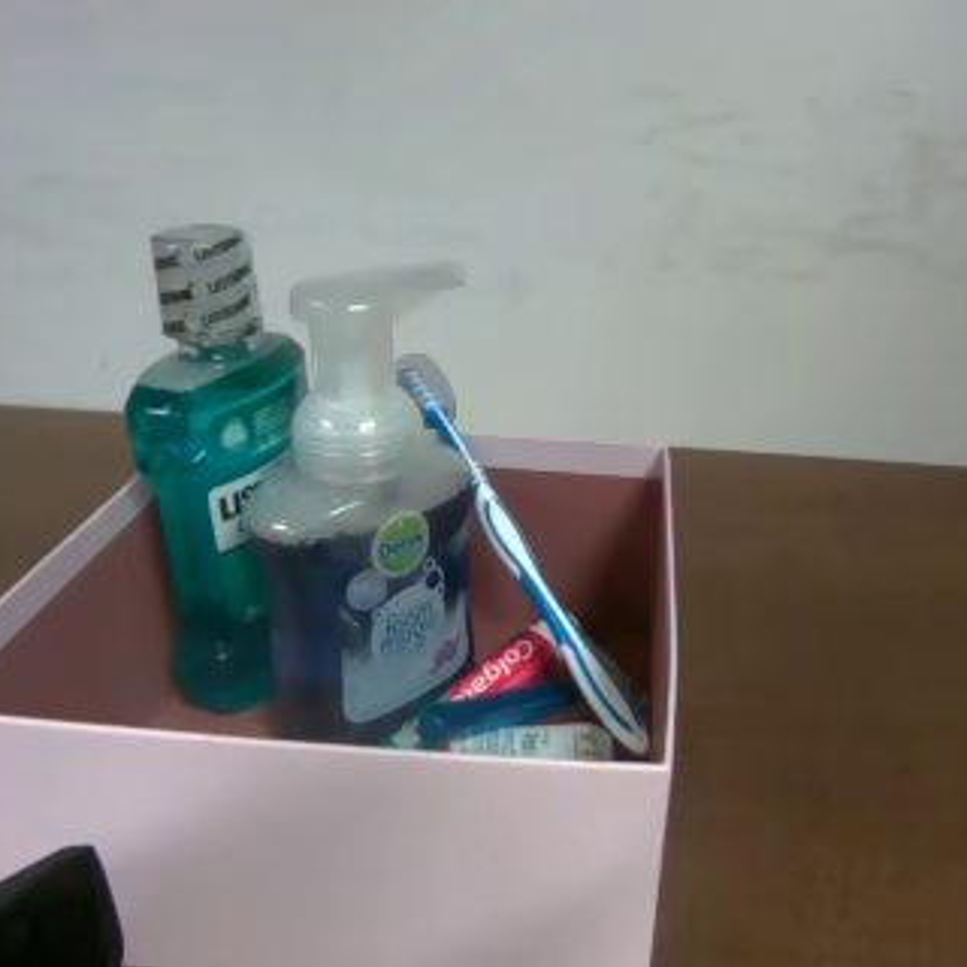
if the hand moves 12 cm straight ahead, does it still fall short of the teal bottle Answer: yes
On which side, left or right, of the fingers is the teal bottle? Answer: left
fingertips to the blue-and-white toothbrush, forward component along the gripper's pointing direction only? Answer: 22.3 cm
